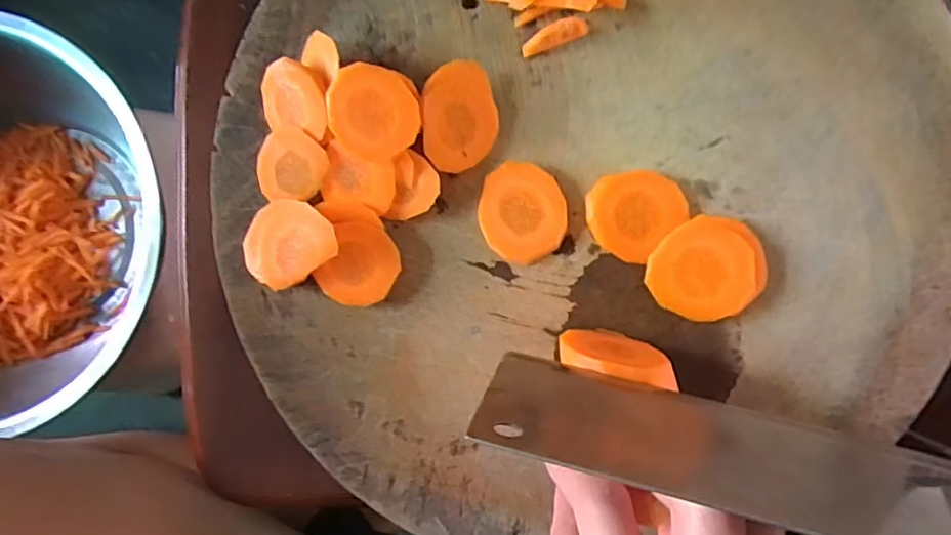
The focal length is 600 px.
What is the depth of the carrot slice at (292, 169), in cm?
27.3
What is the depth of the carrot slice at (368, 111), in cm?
25.7
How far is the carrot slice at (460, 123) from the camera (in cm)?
27.0
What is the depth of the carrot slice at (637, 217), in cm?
27.1
